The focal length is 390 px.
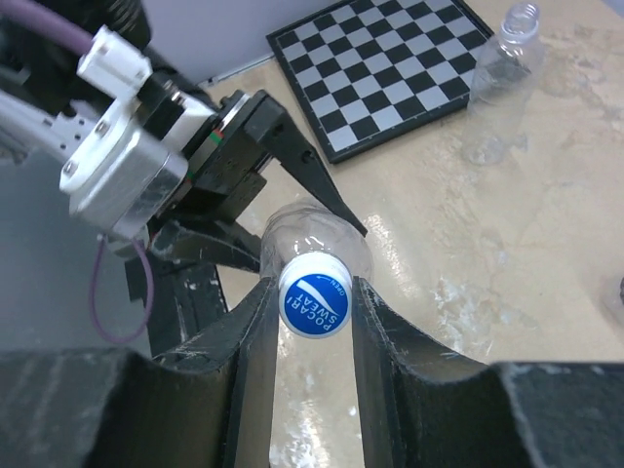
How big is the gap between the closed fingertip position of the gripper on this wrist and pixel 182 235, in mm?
89

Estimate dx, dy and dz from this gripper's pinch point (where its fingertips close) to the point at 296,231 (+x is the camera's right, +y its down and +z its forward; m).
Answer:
(-0.010, -0.022, 0.039)

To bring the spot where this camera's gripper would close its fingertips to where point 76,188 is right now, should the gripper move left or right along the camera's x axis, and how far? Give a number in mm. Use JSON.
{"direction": "left", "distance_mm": 87}

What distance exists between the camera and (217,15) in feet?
2.093

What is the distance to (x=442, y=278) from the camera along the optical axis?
1.533 feet

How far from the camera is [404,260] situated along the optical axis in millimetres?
485

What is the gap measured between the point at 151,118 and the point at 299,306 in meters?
0.088

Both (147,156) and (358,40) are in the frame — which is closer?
(147,156)

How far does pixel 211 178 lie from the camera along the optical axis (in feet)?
0.669

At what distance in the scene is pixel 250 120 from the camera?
18.7cm

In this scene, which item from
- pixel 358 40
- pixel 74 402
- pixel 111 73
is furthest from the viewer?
pixel 358 40

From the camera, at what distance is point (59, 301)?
0.552m

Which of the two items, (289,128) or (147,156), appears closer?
(147,156)

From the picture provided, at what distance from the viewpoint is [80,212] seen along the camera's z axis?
13.6 centimetres

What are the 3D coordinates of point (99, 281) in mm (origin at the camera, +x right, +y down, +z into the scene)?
(-320, 60, 554)

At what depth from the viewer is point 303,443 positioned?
0.413m

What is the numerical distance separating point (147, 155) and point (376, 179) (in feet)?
1.410

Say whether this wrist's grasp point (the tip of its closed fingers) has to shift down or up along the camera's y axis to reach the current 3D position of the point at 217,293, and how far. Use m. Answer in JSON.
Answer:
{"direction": "down", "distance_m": 0.055}

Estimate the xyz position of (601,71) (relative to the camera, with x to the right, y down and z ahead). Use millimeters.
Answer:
(402, -240, 542)

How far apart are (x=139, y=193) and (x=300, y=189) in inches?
16.47

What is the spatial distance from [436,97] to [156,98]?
1.632 ft

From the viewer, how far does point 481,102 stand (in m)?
0.426

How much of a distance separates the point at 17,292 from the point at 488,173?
709 mm

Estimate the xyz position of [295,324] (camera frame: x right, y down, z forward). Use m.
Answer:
(-0.006, 0.021, 0.096)

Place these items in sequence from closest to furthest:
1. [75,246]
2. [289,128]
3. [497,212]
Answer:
1. [289,128]
2. [497,212]
3. [75,246]

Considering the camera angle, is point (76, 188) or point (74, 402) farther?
point (76, 188)

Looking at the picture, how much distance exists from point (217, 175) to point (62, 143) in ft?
1.003
